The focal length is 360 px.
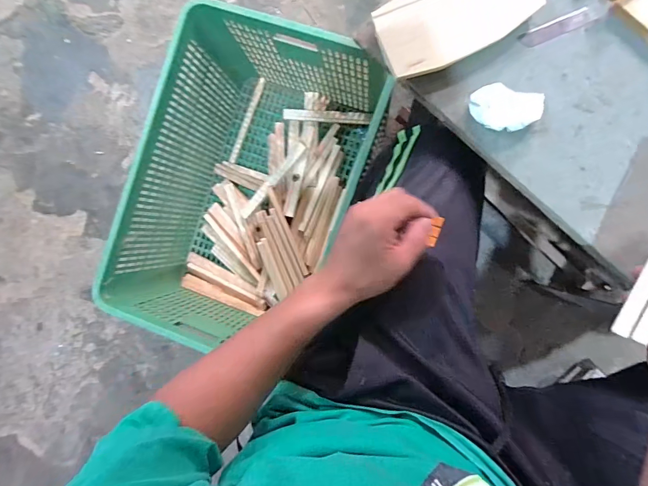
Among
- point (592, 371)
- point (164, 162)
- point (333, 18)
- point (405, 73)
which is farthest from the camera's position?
point (333, 18)

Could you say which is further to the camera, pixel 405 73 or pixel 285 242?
pixel 285 242

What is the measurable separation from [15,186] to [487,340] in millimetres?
1325

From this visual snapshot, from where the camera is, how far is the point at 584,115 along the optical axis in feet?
1.36

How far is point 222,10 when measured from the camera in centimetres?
64.6

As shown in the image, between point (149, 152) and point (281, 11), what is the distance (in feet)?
1.79

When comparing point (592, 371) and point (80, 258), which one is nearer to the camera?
point (592, 371)

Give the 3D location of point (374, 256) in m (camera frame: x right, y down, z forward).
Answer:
(0.049, 0.013, 0.347)

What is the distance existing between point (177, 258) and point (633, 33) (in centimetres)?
93.8

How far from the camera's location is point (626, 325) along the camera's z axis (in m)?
0.33

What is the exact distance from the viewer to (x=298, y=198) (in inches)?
34.29

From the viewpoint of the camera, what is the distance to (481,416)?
389 millimetres

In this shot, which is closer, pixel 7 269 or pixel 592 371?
pixel 592 371

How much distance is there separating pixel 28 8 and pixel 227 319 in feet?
3.45

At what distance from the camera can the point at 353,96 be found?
82.7cm

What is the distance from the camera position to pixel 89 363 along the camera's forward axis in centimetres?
106.2

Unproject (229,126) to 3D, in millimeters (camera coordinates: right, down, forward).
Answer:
(-242, -299, 915)

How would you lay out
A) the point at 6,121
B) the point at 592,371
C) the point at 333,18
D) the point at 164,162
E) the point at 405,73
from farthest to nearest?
1. the point at 6,121
2. the point at 333,18
3. the point at 592,371
4. the point at 164,162
5. the point at 405,73

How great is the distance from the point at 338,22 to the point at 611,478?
39.85 inches

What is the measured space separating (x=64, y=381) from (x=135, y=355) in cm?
25.0

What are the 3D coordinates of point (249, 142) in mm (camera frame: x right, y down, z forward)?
(-193, -262, 930)

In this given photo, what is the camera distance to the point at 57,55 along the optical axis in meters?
0.98

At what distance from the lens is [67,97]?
98.7 centimetres
